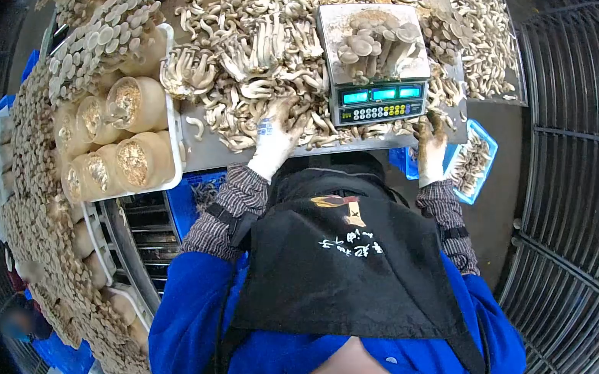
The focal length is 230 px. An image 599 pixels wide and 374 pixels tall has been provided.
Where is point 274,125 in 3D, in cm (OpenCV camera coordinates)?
(-4.6, -11.2, 41.9)

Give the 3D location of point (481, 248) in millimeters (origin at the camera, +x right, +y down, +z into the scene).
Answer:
(1944, 697, 1907)

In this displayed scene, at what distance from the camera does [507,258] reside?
1.51m

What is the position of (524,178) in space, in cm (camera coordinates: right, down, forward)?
(191.8, -6.5, 131.1)

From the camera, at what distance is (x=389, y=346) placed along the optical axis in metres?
0.16

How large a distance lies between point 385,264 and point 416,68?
0.47 m

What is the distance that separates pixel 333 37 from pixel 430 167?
35.0 cm

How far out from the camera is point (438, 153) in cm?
41.8

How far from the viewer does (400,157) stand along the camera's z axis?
128.4cm

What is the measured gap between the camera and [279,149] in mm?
433

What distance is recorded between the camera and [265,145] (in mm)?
435

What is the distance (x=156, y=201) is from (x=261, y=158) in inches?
39.03

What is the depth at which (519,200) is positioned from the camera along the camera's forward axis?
138.8cm

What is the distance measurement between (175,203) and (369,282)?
3.832 feet

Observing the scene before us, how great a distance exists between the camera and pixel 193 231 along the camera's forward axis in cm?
38.9

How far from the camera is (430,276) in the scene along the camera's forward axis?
0.22 m
